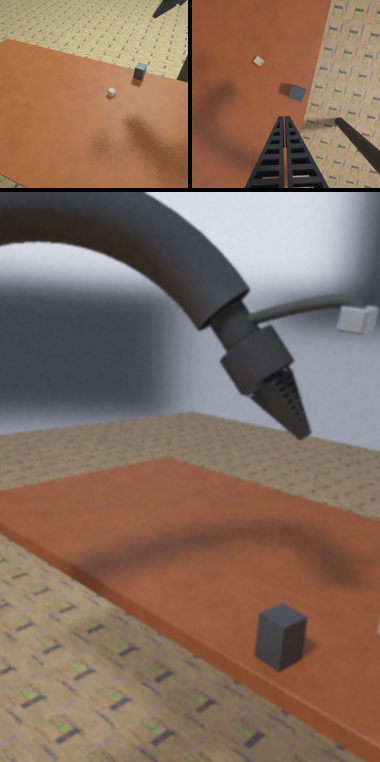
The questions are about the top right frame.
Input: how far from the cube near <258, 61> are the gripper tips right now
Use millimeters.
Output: 318
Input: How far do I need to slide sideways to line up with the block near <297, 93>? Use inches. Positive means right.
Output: 2
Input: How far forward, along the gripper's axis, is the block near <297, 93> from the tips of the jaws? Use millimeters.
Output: 180
